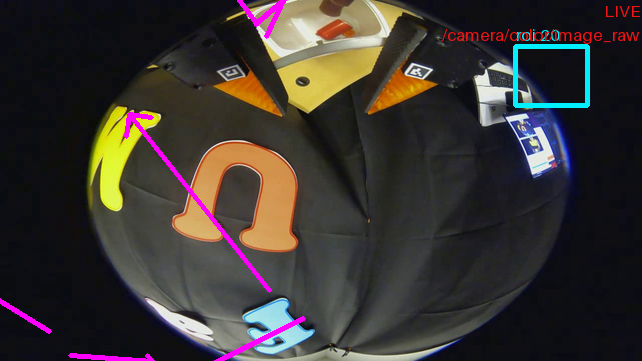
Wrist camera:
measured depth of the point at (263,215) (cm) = 34.7
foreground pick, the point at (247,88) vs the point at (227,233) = point at (247,88)
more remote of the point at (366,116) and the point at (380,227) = point at (366,116)
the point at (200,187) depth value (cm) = 26.7
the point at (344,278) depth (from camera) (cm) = 44.2
